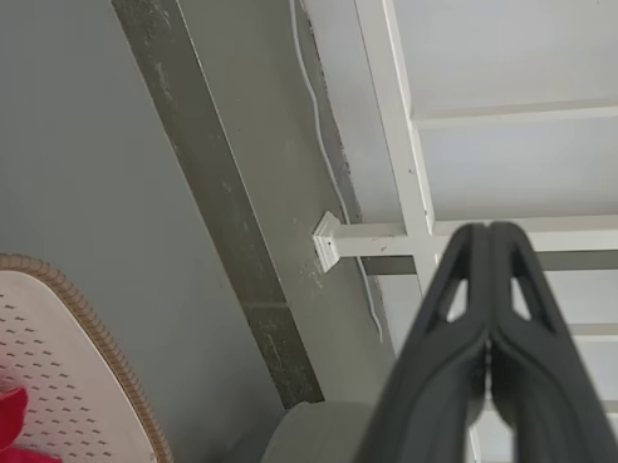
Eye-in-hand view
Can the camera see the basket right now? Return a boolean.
True
